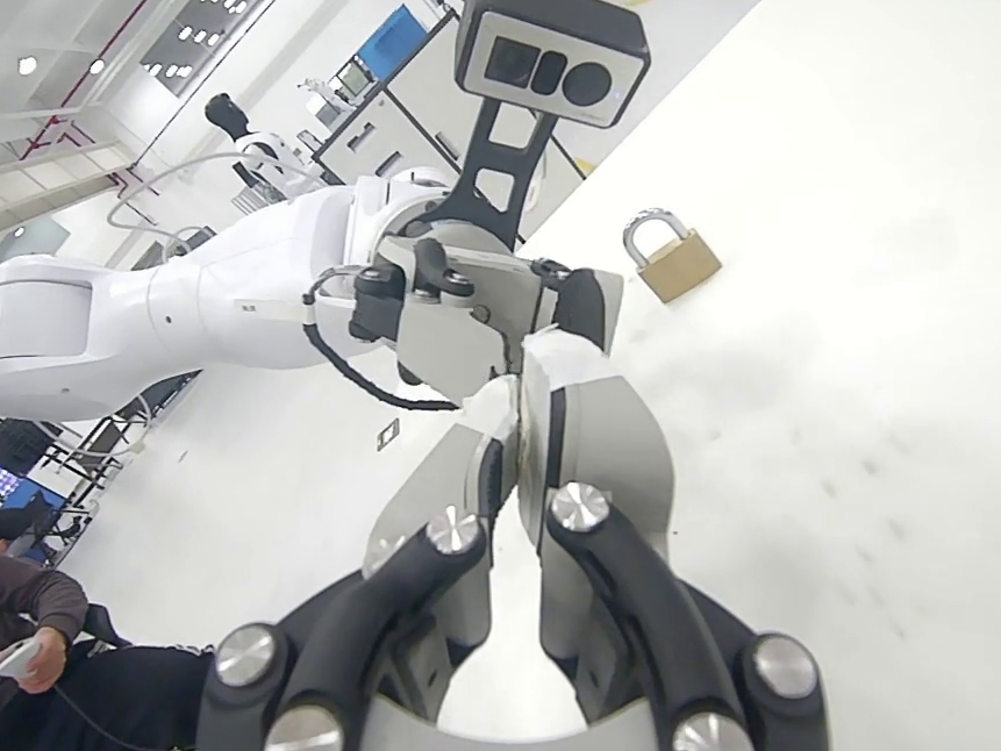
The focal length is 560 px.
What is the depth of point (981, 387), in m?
0.199
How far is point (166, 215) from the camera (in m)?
5.863
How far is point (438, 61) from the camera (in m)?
2.283
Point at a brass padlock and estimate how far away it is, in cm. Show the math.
Pixel: (686, 262)
Edges: (638, 272), (692, 231)
Size in pixels = sqrt((692 - 638)^2 + (272 - 231)^2) = 68 px
Actual size ≈ 4.1 cm
Depth = focal length * actual size / size in pixels = 560 * 4.1 / 68 = 33.8 cm
